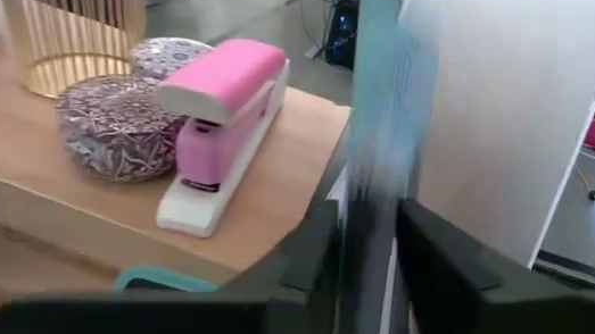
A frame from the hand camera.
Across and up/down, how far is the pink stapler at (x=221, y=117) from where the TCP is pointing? 60 millimeters left, then 14 millimeters up
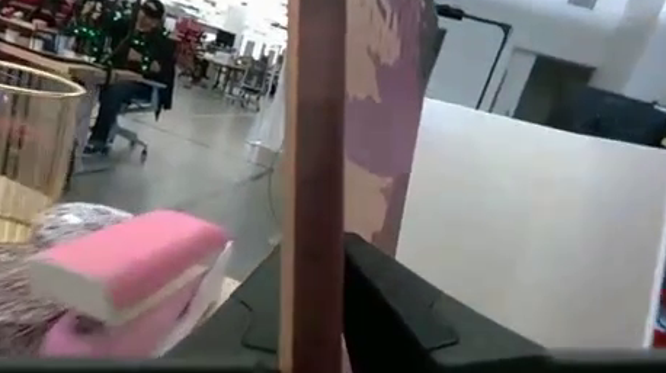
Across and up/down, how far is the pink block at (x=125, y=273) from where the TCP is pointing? 57 millimeters left, then 24 millimeters down
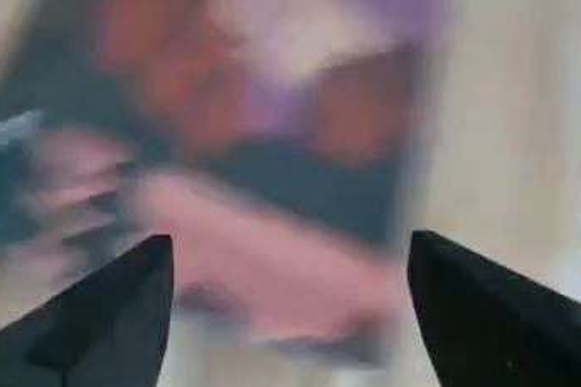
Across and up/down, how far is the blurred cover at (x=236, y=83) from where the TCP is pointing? 16 millimeters left, then 6 millimeters up
